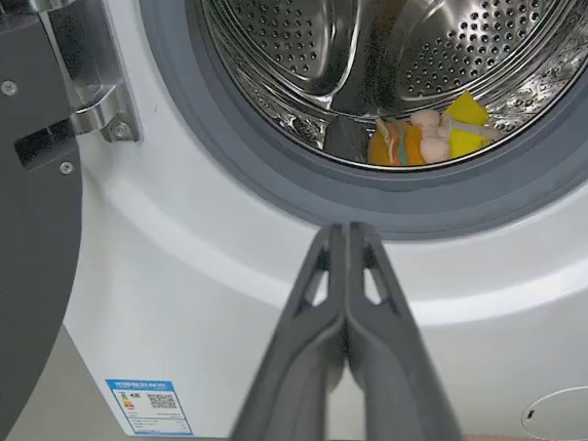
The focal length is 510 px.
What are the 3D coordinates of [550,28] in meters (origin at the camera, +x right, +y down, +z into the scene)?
(0.296, -0.224, 0.545)

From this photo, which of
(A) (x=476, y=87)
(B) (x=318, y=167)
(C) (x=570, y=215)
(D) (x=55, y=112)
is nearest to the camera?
(D) (x=55, y=112)

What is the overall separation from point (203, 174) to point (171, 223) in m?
0.054

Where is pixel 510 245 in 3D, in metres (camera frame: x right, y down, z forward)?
(0.174, 0.021, 0.390)

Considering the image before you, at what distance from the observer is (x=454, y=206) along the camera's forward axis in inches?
14.97

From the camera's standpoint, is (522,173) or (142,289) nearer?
(522,173)

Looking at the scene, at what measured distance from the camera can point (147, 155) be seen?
1.248 feet

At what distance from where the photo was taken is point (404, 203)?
1.335 ft

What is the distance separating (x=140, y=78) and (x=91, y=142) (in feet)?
0.197

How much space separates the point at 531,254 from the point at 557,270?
28 mm

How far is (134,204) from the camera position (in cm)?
39.9

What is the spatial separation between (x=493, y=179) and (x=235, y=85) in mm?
216

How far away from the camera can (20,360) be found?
33.7cm

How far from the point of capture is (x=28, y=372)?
346mm

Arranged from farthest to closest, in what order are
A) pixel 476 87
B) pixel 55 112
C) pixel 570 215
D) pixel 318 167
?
1. pixel 476 87
2. pixel 318 167
3. pixel 570 215
4. pixel 55 112

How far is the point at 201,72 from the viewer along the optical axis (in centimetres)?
33.9

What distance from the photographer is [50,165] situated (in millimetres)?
310

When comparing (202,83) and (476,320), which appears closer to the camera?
(202,83)

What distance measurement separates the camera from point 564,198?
1.179ft

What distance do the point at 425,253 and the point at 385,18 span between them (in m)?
0.338

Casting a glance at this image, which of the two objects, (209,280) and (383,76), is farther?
(383,76)

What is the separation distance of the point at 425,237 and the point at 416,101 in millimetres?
285

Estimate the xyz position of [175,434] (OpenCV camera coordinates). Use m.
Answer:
(-0.134, 0.245, 0.596)
